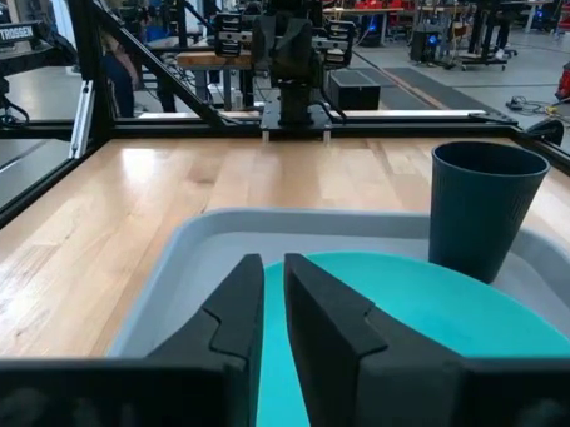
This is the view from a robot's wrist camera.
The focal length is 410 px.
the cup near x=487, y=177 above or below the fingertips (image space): Above.
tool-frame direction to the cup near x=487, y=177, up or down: Down.
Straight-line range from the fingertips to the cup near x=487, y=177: 0.250 m.
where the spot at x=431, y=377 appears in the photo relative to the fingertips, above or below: Below.
